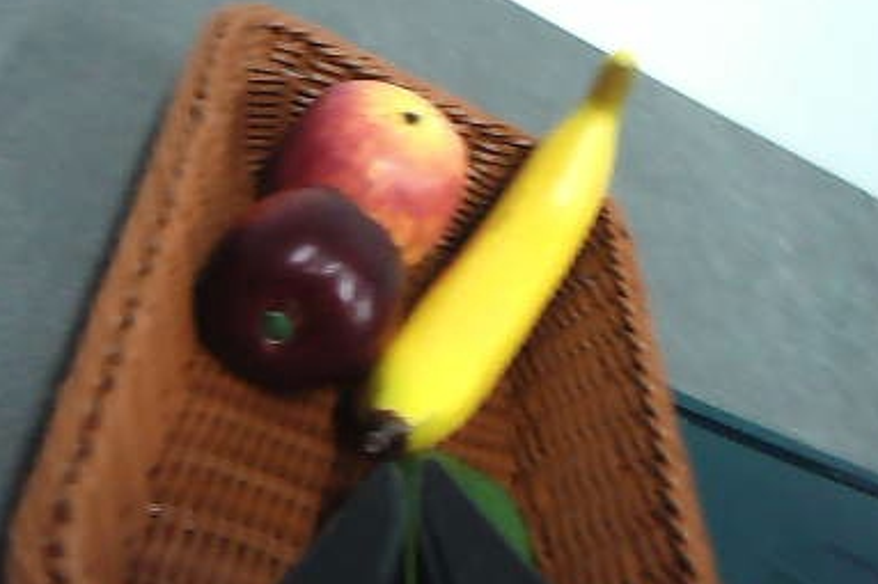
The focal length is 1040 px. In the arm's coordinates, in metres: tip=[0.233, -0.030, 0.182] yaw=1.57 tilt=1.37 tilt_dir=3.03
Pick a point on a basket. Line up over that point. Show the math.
Basket: pixel (108, 450)
Where the gripper would land: below the picture
Gap right in the picture ~ -0.024 m
Gap up in the picture ~ 0.087 m
Picture right, in the arm's axes = (cos(yaw), sin(yaw)) = (cos(1.57), sin(1.57)) = (0.001, 1.000)
Picture up, in the arm's axes = (-sin(yaw), cos(yaw)) = (-1.000, 0.001)
Move = gap right * picture right + gap up * picture up = -0.024 * (0.001, 1.000) + 0.087 * (-1.000, 0.001) = (-0.087, -0.024) m
New position = tip + move = (0.233, -0.030) + (-0.087, -0.024) = (0.146, -0.054) m
Length of the move = sqrt((-0.087)**2 + (-0.024)**2) = 0.090 m
Lined up before the move (within 0.02 m)? 0.090 >= 0.02, so no
